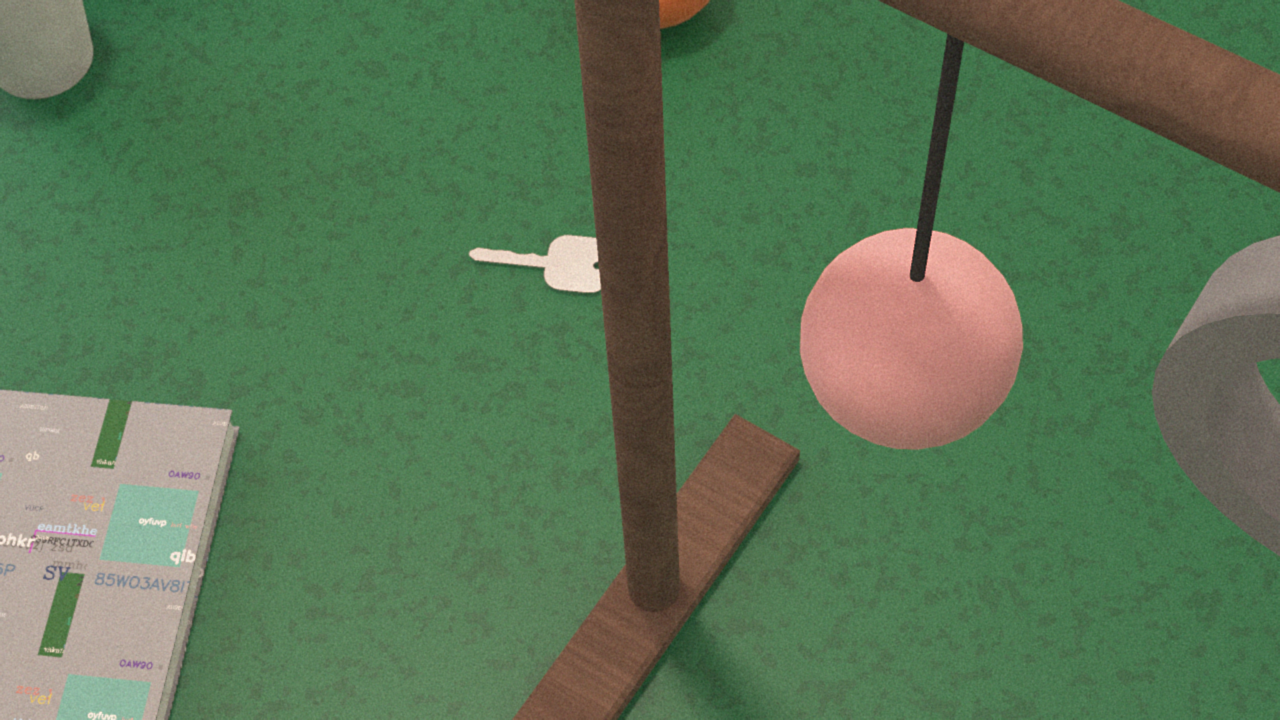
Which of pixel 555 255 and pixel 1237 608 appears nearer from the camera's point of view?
pixel 1237 608

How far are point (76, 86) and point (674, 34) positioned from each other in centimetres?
26.8

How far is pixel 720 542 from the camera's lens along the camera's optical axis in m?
0.762

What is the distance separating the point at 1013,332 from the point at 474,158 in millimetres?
424

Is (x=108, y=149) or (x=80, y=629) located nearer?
(x=80, y=629)

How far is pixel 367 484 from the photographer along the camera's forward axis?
0.792 meters

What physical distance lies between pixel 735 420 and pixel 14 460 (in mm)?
282

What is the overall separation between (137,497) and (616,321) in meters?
0.284

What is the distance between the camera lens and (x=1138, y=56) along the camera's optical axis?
14.49 inches

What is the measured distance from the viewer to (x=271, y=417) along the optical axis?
0.809m

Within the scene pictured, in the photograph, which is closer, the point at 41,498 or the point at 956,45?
the point at 956,45

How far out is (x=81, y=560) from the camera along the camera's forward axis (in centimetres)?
76.3

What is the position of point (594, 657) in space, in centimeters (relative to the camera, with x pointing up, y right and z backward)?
(-10.9, -1.7, -74.0)

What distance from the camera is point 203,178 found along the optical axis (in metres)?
0.869

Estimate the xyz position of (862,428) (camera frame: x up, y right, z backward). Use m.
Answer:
(-0.017, 0.054, -0.492)

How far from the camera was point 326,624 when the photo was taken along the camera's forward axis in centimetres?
76.3

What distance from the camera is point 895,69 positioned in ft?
2.910
